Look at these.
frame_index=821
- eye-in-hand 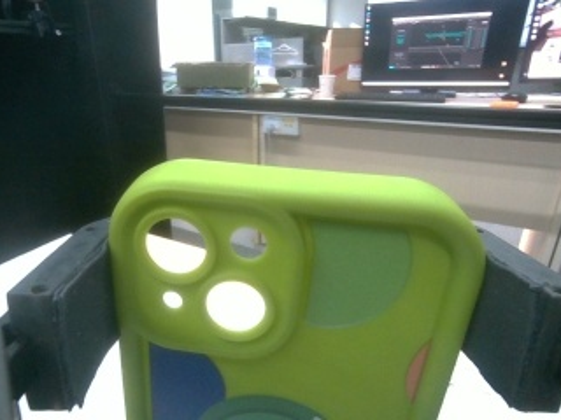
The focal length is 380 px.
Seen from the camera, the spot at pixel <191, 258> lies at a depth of 0.581 m.
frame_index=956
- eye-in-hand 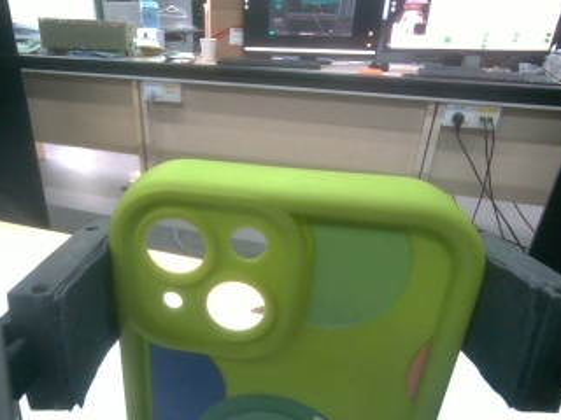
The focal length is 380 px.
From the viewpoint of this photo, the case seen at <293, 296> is 0.070 m away.
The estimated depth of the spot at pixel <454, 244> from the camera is 0.069 m.
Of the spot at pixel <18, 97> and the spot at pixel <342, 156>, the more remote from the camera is the spot at pixel <342, 156>.
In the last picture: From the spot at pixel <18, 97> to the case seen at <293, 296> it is 1.434 m.
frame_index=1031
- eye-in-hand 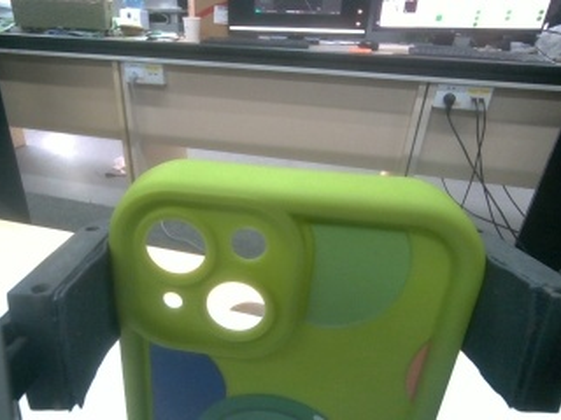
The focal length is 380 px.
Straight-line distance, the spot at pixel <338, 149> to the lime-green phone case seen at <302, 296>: 1.509 m.
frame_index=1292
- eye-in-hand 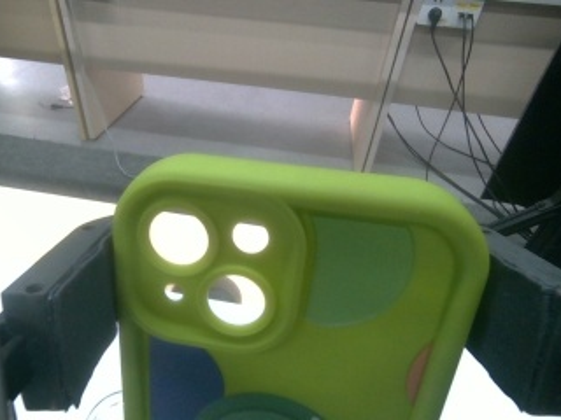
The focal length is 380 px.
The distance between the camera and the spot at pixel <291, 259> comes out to 0.069 m.
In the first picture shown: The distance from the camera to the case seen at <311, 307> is 0.073 m.
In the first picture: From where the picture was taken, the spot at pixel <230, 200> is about 0.066 m away.
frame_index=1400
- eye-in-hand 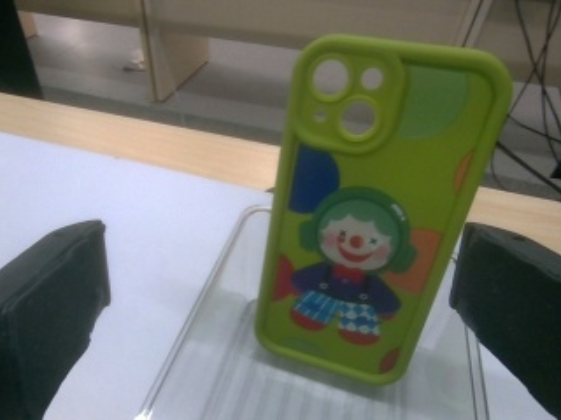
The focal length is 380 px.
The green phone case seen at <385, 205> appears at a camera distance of 0.160 m.
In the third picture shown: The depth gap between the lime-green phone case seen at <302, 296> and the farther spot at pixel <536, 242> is 1.152 m.
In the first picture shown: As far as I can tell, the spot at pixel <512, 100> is 1.464 m from the camera.
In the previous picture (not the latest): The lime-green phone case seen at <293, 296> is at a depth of 0.071 m.
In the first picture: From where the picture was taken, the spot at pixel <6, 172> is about 1.117 m away.
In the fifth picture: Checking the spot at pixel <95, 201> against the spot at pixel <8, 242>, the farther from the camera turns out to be the spot at pixel <95, 201>.
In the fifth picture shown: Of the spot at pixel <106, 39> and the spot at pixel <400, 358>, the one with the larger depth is the spot at pixel <106, 39>.
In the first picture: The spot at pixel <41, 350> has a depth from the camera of 0.059 m.
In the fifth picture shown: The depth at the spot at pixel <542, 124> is 1.581 m.
